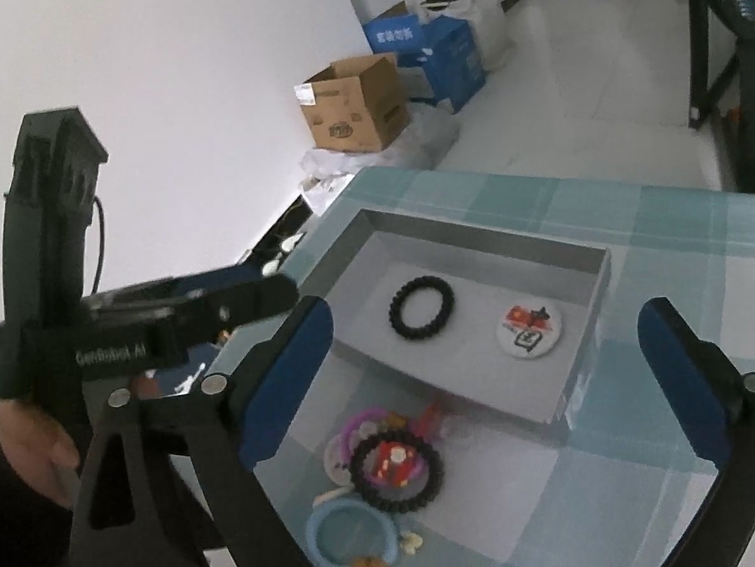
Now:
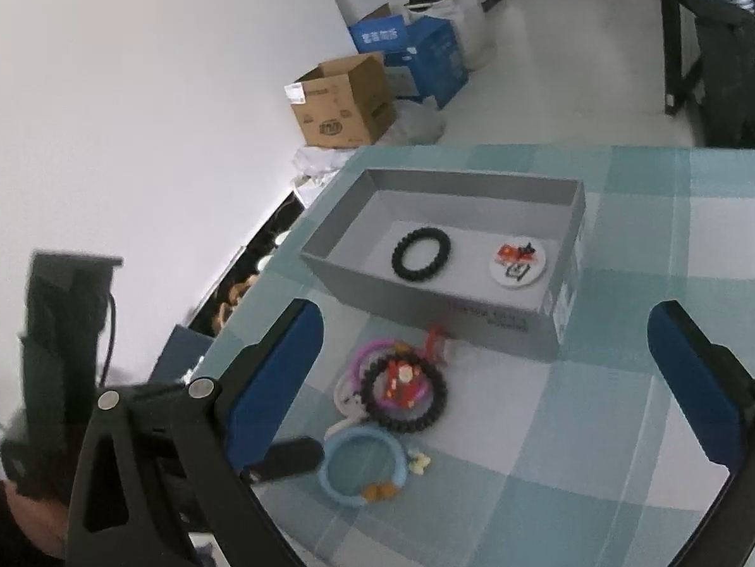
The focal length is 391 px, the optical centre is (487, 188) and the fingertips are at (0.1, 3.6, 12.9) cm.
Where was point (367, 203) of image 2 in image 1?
[364, 244]
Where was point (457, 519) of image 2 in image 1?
out of view
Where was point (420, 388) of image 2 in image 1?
[414, 468]
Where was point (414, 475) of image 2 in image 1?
[405, 555]
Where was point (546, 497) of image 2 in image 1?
out of view
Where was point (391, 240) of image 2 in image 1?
[390, 288]
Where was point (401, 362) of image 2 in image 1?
[394, 443]
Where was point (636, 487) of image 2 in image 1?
out of view
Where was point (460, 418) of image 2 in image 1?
[456, 500]
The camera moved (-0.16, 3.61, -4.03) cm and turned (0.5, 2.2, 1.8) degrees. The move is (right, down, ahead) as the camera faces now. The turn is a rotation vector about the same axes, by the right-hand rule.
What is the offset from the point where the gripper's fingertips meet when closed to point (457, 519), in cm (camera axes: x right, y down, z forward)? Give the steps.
Match in image 1: out of view, so can't triangulate
Depth by eye ≈ 15.1 cm
Right of the camera ≈ -1.6 cm
Down from the camera ≈ 17.5 cm
From the fingertips = (right, down, depth) − fingertips = (-1.6, 17.5, 15.1) − (0.1, 3.6, 12.9) = (-1.7, 13.9, 2.2) cm
Between the fingers? no
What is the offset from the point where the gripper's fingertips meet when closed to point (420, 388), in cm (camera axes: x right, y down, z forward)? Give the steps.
Match in image 1: (414, 468)
Lens distortion: too large to triangulate
Depth by eye ≈ 20.8 cm
Right of the camera ≈ -4.0 cm
Down from the camera ≈ 11.9 cm
From the fingertips = (right, down, depth) − fingertips = (-4.0, 11.9, 20.8) − (0.1, 3.6, 12.9) = (-4.1, 8.3, 7.9) cm
Between the fingers? no
